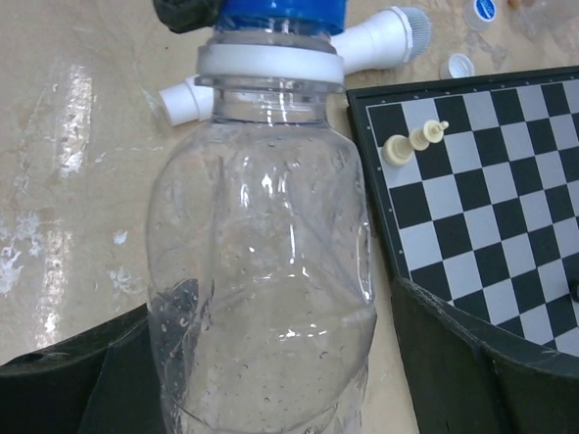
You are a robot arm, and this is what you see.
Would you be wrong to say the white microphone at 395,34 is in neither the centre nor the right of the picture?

yes

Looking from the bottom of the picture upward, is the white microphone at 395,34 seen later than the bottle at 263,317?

yes

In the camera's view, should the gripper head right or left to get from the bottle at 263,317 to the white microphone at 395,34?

right

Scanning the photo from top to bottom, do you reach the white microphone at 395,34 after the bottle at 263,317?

no

